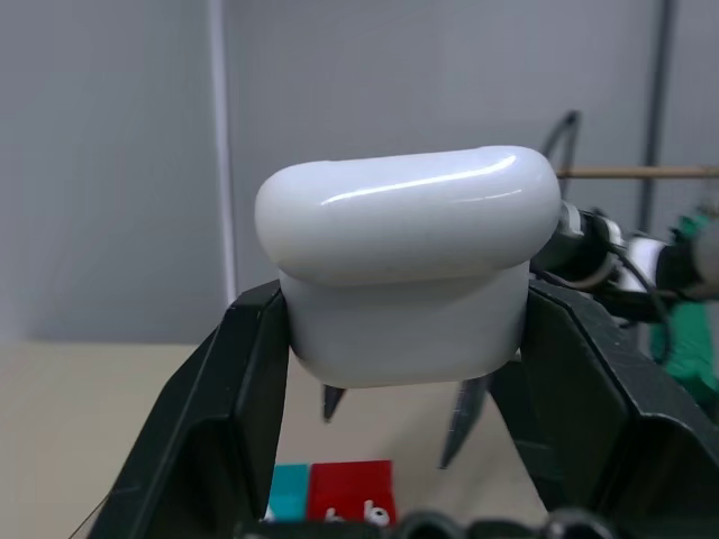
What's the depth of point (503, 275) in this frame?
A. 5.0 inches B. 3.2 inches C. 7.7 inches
B. 3.2 inches
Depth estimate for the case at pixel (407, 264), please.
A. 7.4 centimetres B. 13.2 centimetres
A. 7.4 centimetres
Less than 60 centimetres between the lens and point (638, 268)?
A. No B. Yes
B. Yes
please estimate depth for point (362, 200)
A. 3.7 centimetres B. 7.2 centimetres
B. 7.2 centimetres
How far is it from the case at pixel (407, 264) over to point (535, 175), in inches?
1.0 inches.
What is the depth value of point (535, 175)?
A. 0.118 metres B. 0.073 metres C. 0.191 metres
B. 0.073 metres
